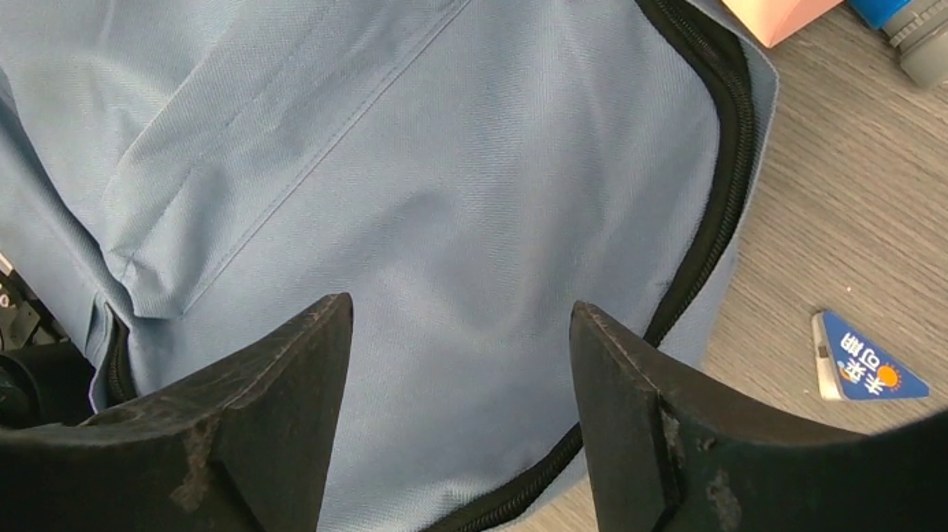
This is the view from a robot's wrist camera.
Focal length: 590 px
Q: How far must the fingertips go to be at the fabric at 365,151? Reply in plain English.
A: About 5.0 inches from the fabric at 365,151.
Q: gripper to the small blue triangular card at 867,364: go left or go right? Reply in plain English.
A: That's right.
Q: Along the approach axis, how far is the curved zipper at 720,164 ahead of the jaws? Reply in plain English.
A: Roughly 2.8 inches.
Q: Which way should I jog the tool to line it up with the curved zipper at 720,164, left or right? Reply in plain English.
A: Hmm, right.
